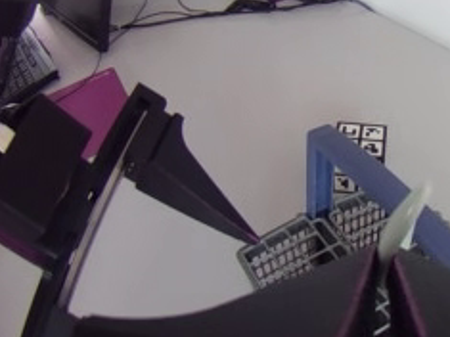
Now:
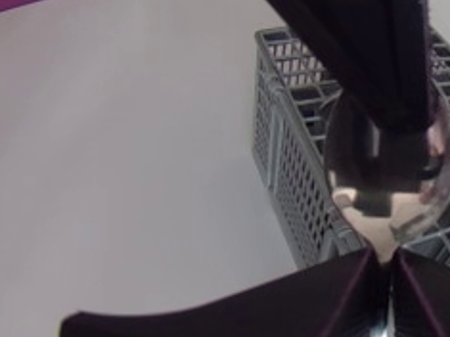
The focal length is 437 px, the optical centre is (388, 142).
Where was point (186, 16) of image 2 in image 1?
hidden
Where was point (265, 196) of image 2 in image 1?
out of view
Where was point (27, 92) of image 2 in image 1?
hidden
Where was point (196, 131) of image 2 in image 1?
hidden
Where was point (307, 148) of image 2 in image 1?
out of view
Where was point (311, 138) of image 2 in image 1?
out of view
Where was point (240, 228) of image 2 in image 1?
out of view
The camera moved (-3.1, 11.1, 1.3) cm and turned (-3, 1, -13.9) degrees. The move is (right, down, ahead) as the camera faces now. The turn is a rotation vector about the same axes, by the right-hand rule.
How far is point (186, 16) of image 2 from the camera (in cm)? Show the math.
Same point in image 1: hidden, so can't triangulate
Estimated depth ≈ 48.4 cm
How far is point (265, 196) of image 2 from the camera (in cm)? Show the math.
Same point in image 1: out of view, so can't triangulate
Estimated depth ≈ 33.8 cm
